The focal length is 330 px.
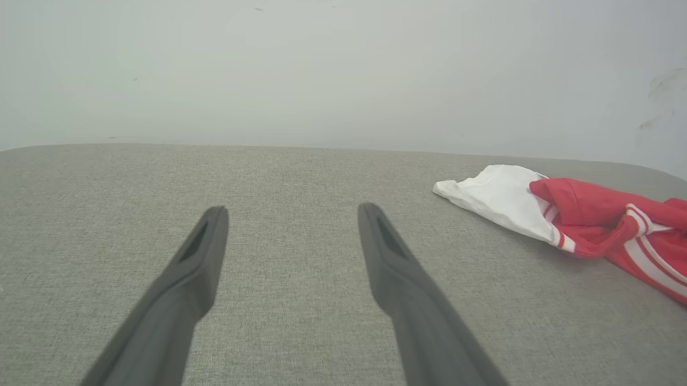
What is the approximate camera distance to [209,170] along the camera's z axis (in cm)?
37.4

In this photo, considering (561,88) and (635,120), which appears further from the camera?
(635,120)

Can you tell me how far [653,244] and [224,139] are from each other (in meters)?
0.60

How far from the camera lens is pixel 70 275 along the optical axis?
8.75 inches

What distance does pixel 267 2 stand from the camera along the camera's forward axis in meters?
0.50

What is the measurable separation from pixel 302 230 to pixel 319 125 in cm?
36.8

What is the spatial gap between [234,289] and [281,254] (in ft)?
0.16

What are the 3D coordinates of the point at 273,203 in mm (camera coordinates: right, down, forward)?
(-72, 10, 329)

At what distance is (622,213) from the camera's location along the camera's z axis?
0.31m

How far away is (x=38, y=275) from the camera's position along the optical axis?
21.8 centimetres

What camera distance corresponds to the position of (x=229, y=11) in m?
0.49

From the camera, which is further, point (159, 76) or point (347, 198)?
point (159, 76)

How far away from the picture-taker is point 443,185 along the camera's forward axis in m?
0.38

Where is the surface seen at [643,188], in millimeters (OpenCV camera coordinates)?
(421, -6, 489)

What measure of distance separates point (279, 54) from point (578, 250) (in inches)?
19.12

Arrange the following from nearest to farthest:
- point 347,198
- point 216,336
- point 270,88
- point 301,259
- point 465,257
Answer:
1. point 216,336
2. point 301,259
3. point 465,257
4. point 347,198
5. point 270,88

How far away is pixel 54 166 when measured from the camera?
1.144ft
